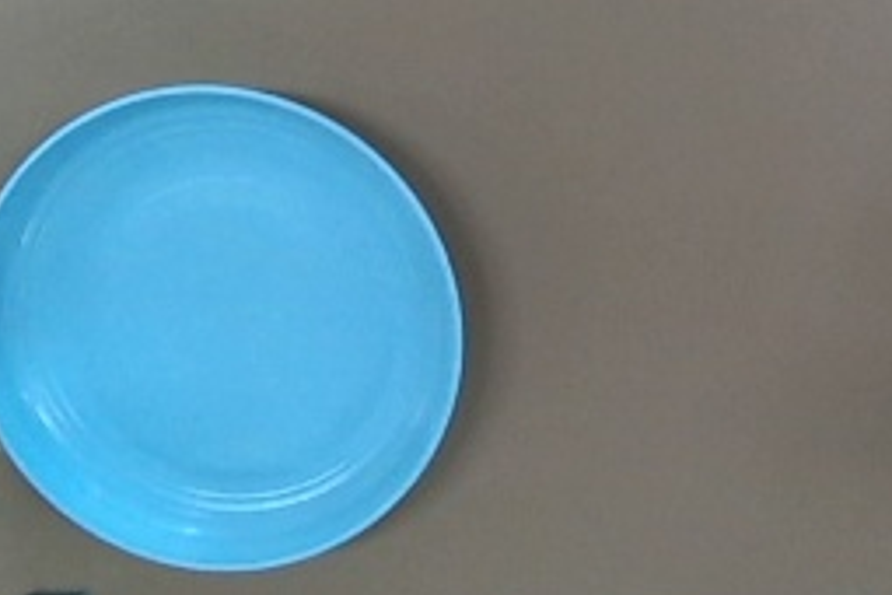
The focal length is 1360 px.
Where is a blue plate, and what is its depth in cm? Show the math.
Location: (211, 292)
Edge pixels: (213, 89), (213, 568)
Apparent size = 568 - 89 = 479 px
True size ~ 19.8 cm
Depth = focal length * true size / apparent size = 1360 * 19.8 / 479 = 56.2 cm
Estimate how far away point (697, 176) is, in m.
0.545
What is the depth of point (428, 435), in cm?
54.1
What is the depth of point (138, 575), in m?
0.576
